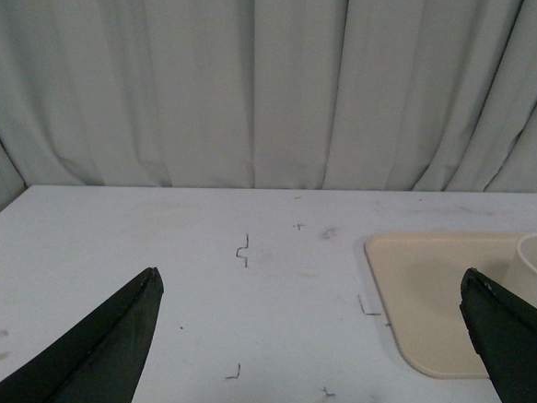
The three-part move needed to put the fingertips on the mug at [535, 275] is 24.7 centimetres right, 17.4 centimetres down and 18.7 centimetres forward.
